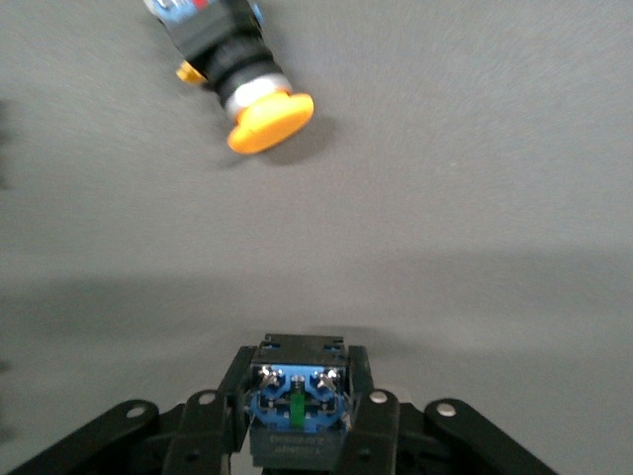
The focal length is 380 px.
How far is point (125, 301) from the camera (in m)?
0.186
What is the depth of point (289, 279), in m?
0.183
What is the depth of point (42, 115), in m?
0.175
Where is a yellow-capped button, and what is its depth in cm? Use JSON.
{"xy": [273, 118], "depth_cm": 14.4}
